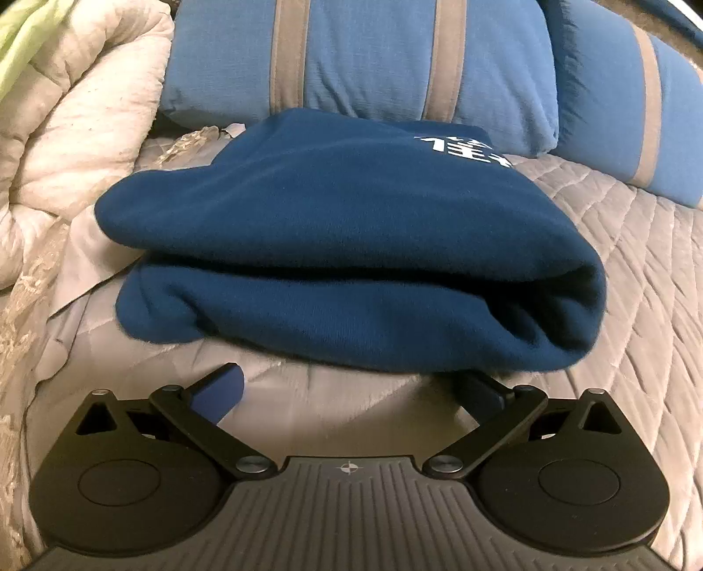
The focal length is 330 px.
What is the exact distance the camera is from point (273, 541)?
0.040 meters

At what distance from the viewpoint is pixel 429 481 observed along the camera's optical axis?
5.5 cm

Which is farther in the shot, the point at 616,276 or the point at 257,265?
the point at 616,276

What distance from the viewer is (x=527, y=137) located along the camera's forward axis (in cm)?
36.3

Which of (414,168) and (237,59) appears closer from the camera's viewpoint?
(414,168)

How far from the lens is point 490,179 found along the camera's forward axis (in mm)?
128

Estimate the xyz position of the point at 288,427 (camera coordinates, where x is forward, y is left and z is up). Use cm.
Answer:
(12.4, 2.5, -5.4)

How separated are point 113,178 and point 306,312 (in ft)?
0.927

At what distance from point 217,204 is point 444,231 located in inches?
3.37

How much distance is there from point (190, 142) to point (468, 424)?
0.395 meters

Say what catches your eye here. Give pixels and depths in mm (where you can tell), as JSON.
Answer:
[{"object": "cream comforter", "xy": [66, 123]}, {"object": "dark blue garment", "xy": [343, 246], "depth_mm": 107}, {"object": "grey quilted bed cover", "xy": [615, 272], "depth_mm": 191}]

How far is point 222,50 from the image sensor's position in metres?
0.295

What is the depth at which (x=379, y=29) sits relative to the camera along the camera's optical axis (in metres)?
0.298

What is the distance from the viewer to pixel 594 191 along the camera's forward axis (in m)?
0.302

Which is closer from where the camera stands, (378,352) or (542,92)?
(378,352)

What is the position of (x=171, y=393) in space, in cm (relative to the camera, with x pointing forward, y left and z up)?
(8.7, 5.5, -3.1)

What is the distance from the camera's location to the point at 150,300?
0.427 feet

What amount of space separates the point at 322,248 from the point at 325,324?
3.0cm
